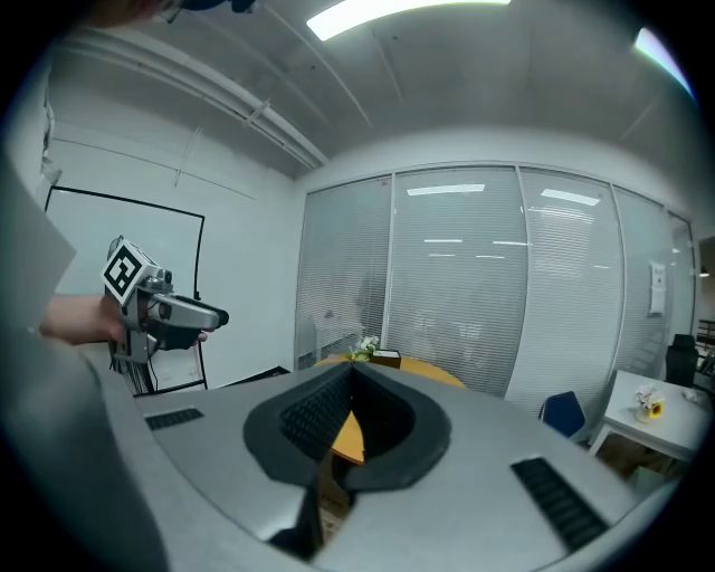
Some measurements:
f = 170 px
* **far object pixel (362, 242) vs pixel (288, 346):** pixel (288, 346)
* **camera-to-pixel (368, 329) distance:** 1.51 m
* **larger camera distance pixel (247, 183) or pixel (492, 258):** pixel (247, 183)
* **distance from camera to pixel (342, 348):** 1.63 m
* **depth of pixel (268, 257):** 1.82 m
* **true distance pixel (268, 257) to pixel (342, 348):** 1.30 m
